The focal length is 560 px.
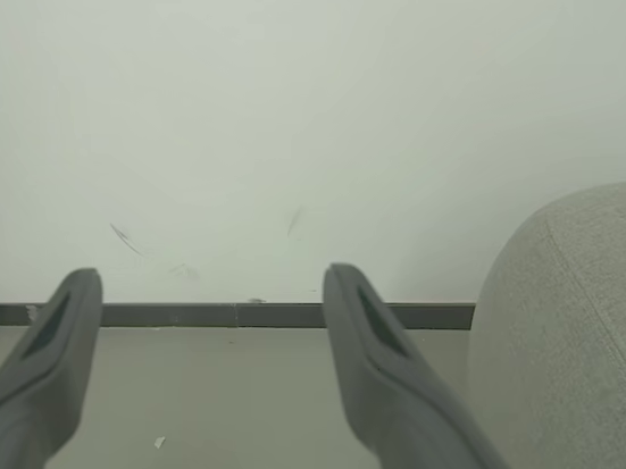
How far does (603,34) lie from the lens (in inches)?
25.39

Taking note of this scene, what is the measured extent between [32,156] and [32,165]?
15mm

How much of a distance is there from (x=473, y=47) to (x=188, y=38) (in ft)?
1.009

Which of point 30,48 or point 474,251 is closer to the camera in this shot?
point 30,48

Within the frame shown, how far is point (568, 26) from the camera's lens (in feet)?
2.105

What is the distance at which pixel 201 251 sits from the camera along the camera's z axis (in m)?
0.804

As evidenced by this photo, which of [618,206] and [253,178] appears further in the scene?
[253,178]

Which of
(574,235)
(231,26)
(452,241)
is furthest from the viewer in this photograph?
(452,241)

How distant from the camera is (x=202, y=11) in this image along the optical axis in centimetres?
63.8

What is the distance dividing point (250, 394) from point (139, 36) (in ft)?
1.566

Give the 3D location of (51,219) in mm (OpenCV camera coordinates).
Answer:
(-383, -24, 784)

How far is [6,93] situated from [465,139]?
57.4 cm

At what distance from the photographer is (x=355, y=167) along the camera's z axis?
72.9 cm

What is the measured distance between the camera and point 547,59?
0.658 m

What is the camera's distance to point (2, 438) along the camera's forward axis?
6.6 centimetres

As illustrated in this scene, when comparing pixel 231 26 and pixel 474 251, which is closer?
pixel 231 26

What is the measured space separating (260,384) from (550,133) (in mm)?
457

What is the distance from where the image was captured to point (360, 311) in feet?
0.330

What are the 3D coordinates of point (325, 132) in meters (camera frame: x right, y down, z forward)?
(0.013, -0.122, 0.707)

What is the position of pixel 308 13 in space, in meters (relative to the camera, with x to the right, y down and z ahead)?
(-0.007, -0.239, 0.637)

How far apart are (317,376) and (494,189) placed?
32.2 centimetres

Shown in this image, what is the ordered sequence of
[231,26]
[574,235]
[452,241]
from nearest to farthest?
[574,235] < [231,26] < [452,241]

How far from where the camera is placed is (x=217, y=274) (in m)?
0.822
